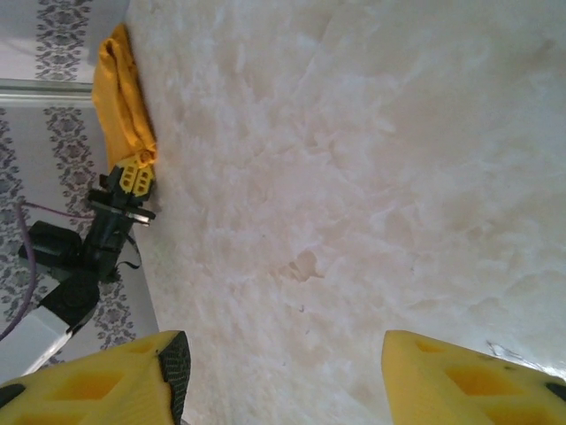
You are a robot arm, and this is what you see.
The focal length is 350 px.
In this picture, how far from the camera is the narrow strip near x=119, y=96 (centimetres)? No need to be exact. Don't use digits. Fifty-two centimetres
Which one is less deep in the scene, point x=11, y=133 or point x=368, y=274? Point x=368, y=274
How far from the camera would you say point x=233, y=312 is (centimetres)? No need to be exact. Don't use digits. Forty-four centimetres
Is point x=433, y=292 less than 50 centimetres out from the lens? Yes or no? Yes
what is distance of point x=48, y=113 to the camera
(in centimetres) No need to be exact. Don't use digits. Seventy-two centimetres
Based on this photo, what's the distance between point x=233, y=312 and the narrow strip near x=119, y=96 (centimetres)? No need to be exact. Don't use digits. Thirty-six centimetres
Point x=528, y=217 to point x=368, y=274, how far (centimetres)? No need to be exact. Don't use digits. Eleven centimetres
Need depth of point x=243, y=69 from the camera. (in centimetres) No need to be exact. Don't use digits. Thirty-three centimetres
